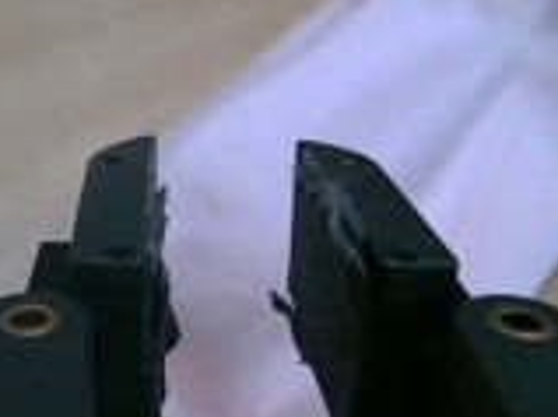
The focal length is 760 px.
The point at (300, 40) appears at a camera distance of 8.0 in.
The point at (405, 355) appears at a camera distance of 3.1 in.
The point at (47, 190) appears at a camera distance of 5.7 in.
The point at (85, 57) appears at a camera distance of 6.6 in.
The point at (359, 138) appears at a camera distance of 7.3 in.
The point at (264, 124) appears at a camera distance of 6.9 in.
